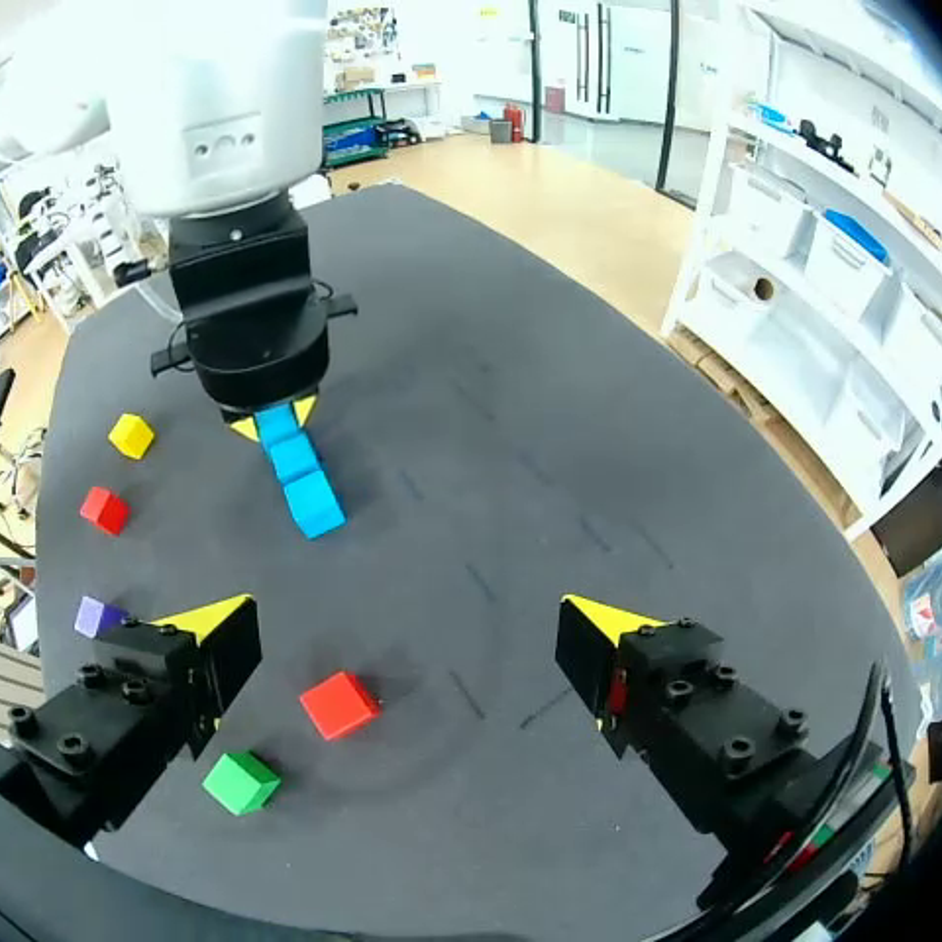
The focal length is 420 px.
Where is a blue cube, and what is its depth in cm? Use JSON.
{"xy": [313, 501], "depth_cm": 26.5}
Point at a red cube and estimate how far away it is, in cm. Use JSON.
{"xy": [338, 705], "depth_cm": 19.0}
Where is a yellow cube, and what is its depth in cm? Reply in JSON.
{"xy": [132, 432], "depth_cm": 32.5}
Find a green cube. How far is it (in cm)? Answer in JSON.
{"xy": [242, 784], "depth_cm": 16.0}
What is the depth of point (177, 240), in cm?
15.1
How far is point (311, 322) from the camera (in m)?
0.179
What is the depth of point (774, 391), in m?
1.034
